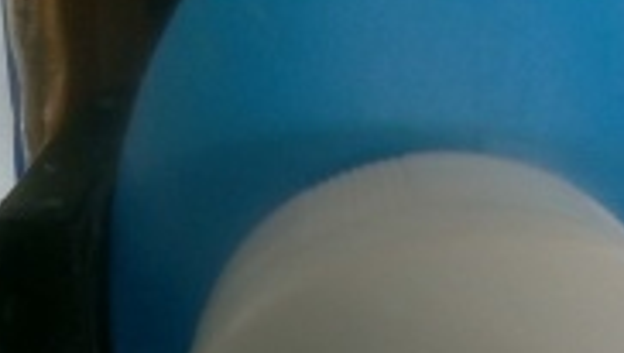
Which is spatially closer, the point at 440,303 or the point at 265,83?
the point at 440,303

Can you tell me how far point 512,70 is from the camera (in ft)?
0.234

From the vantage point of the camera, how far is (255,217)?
2.83 inches

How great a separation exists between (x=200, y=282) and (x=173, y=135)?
0.015 meters

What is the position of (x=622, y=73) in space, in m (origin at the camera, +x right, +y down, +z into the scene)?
(0.031, -0.010, 0.075)

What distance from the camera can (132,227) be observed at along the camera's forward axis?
78mm

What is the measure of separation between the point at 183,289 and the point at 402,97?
29mm

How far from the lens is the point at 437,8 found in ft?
0.234

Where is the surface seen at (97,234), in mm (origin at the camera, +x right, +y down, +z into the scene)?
(-22, 6, 77)

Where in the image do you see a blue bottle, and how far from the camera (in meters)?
(420, 138), 0.070 meters

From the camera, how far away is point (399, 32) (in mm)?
71

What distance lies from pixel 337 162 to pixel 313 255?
0.049 feet

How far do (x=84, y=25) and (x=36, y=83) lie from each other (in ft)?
0.033

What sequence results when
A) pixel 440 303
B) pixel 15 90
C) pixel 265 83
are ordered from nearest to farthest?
pixel 440 303 → pixel 265 83 → pixel 15 90

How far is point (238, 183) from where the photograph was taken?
72 mm

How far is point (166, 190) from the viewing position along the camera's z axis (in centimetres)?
7.5

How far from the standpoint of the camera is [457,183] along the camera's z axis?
0.064 m

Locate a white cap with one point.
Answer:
[488,344]
